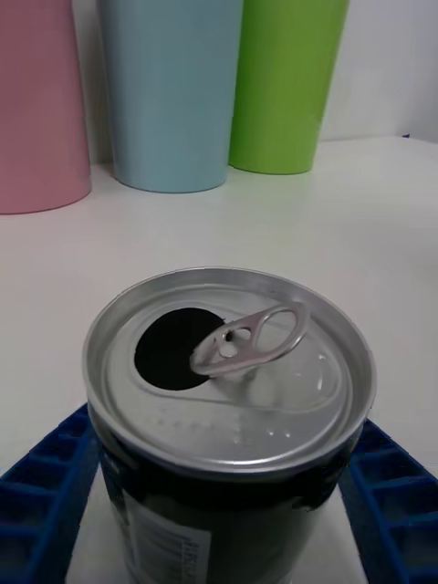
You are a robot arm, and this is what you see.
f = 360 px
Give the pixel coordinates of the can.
column 227, row 402

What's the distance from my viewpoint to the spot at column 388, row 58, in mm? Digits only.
694

